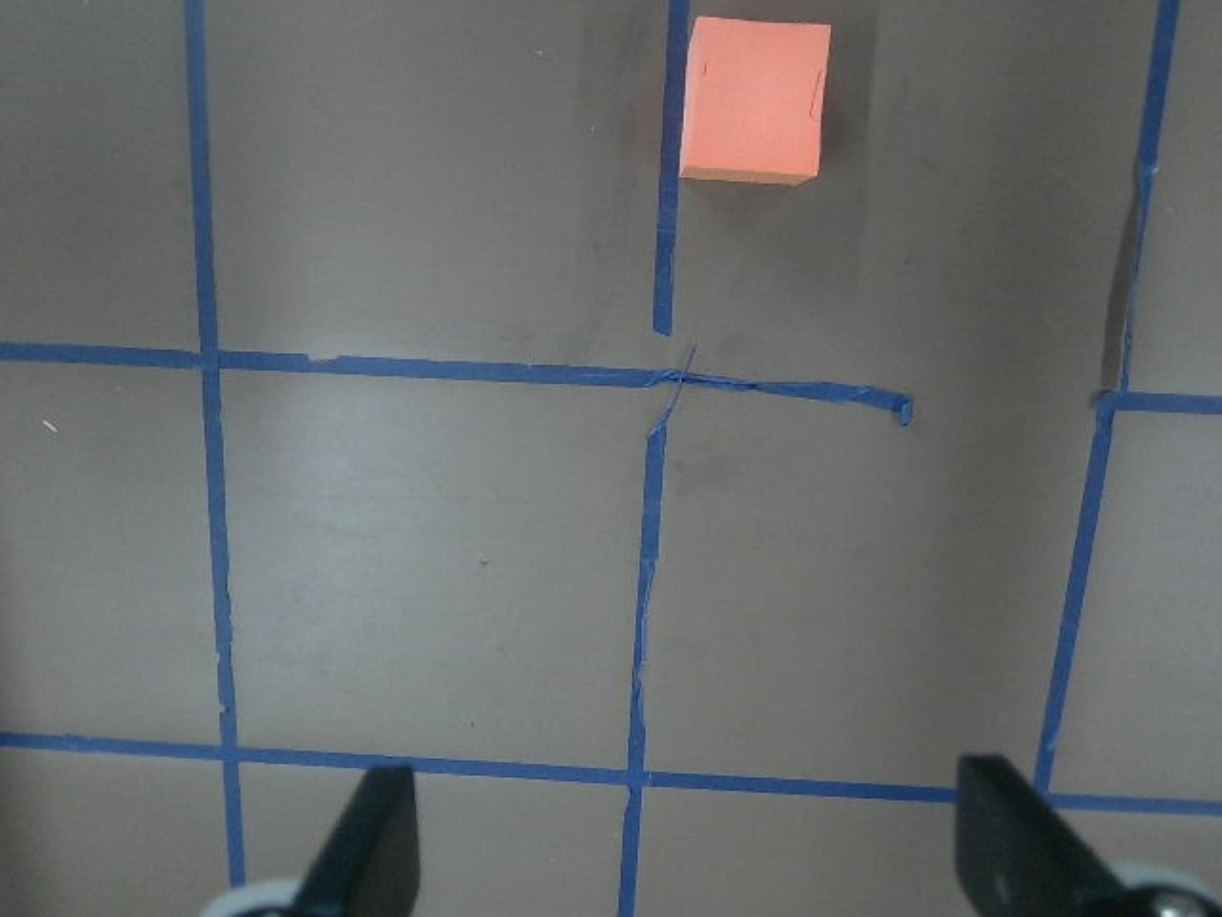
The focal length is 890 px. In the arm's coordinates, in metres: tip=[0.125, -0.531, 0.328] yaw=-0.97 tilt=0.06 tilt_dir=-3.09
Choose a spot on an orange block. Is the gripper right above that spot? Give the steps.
Orange block: pixel (757, 75)
Spot straight below the gripper: (659, 474)
Offset right in the picture: about 0.044 m
Offset up in the picture: about 0.187 m
Picture right, in the arm's axes = (cos(yaw), sin(yaw)) = (cos(-0.97), sin(-0.97)) = (0.565, -0.825)
Picture up, in the arm's axes = (-sin(yaw), cos(yaw)) = (0.825, 0.565)
Move = offset right * picture right + offset up * picture up = 0.044 * (0.565, -0.825) + 0.187 * (0.825, 0.565) = (0.179, 0.069) m
Target = tip + move = (0.125, -0.531) + (0.179, 0.069) = (0.304, -0.462) m
Distance to move = sqrt(0.179^2 + 0.069^2) = 0.192 m
Lined up (within 0.02 m)? 0.192 >= 0.02, so no
